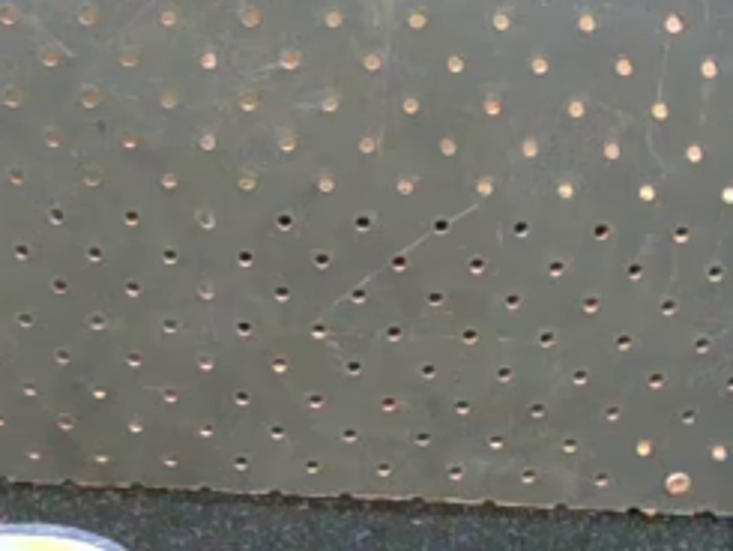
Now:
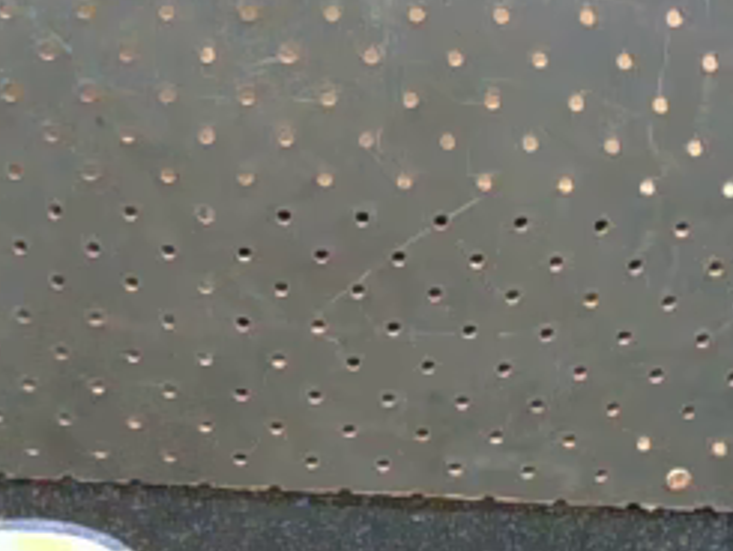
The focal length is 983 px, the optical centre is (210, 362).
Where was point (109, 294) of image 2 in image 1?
[110, 299]
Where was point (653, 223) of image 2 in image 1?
[653, 228]
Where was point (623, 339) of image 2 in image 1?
[623, 344]
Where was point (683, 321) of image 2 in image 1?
[683, 326]
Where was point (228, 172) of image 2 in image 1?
[230, 177]
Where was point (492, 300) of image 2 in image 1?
[492, 305]
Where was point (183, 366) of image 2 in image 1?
[185, 371]
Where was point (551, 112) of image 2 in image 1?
[551, 117]
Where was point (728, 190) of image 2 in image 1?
[727, 195]
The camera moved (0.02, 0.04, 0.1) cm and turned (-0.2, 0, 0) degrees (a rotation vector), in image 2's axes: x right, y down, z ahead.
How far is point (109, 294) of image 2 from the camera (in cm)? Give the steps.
Match in image 1: (110, 299)
Lens distortion: small
Without the rotation = (110, 299) rotated by (0.2, 0, 0) degrees = (110, 296)
Disparity in y = 296 - 294 = 2 px, too small to triangulate
Depth: about 33.9 cm
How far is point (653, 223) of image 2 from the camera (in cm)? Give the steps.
Match in image 1: (653, 228)
Lens distortion: small
Without the rotation = (653, 228) rotated by (0.2, 0, 0) degrees = (653, 225)
Disparity in y = 225 - 223 = 2 px, too small to triangulate
Depth: about 31.1 cm
